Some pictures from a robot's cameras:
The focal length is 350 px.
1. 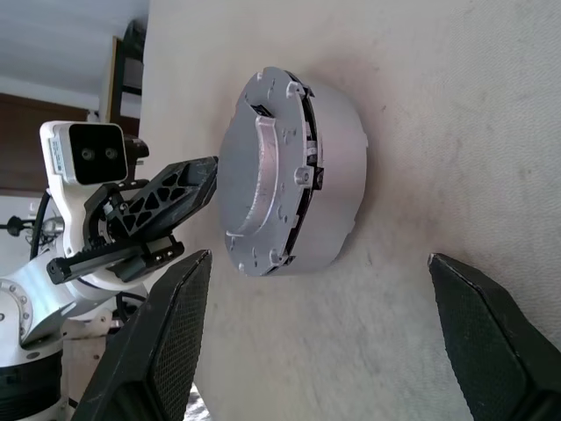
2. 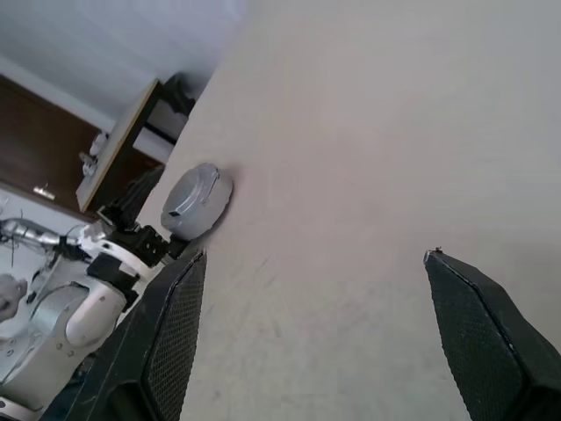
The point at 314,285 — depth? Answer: About 21.2 cm
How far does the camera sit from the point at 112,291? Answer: About 31.5 cm
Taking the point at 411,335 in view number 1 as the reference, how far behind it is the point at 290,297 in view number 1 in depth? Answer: About 5.9 cm
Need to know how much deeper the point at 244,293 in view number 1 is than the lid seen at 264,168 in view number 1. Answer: About 8.9 cm
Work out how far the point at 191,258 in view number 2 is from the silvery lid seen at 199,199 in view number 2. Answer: About 25.5 cm
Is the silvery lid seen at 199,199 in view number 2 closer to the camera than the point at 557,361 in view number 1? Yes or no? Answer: No
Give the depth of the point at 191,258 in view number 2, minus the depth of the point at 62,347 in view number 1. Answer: -18.4 cm
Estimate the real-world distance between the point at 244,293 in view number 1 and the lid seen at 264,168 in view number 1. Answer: About 11.1 cm
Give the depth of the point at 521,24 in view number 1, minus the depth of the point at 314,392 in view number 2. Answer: -8.4 cm
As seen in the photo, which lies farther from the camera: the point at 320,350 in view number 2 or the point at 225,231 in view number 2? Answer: The point at 225,231 in view number 2
